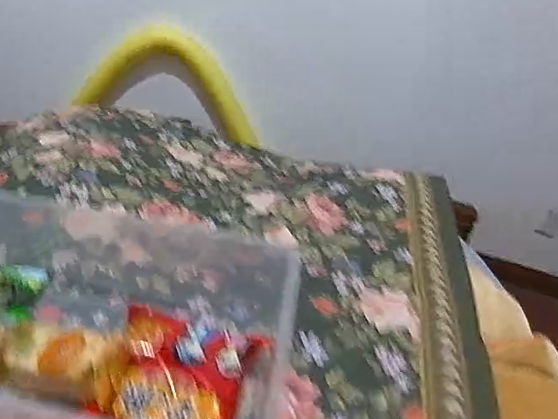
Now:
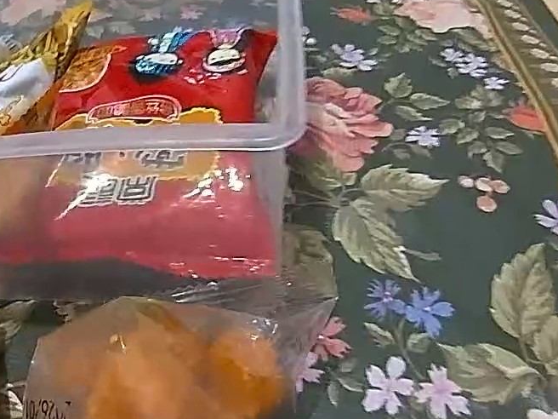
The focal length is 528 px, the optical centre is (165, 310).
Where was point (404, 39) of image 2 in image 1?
[353, 335]
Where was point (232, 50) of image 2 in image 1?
[237, 358]
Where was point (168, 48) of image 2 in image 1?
[198, 340]
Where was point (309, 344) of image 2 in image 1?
out of view
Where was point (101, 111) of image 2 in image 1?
[151, 381]
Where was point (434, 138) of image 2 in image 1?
out of view
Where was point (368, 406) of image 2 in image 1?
out of view
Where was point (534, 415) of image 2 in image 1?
out of view
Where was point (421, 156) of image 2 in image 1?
out of view
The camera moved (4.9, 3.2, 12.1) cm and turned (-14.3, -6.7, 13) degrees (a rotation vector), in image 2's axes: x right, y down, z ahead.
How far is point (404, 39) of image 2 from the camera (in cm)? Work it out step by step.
In image 1: (353, 335)
Lens distortion: too large to triangulate
Estimated depth ≈ 22.6 cm
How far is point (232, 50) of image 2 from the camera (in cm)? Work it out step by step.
In image 1: (237, 358)
Lens distortion: too large to triangulate
Estimated depth ≈ 17.1 cm
